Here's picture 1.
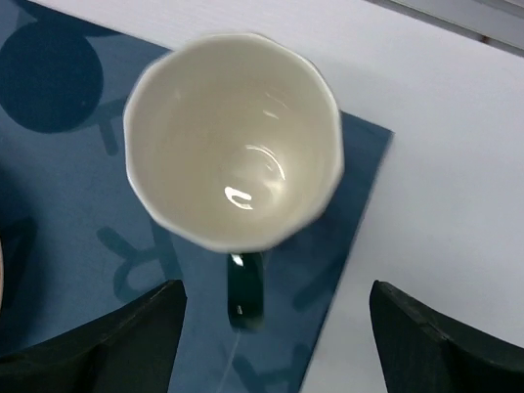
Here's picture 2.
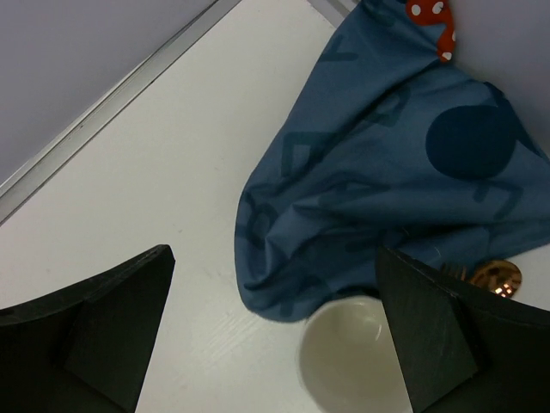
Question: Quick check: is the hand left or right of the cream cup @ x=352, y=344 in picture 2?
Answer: left

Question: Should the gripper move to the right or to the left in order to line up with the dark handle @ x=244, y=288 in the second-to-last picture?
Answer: left

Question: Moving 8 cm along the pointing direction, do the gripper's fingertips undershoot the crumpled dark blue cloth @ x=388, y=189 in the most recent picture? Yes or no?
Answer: yes

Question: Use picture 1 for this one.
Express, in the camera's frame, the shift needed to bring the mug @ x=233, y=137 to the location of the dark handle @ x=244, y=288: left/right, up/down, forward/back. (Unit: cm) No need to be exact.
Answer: right by 1 cm, down by 6 cm, back by 1 cm

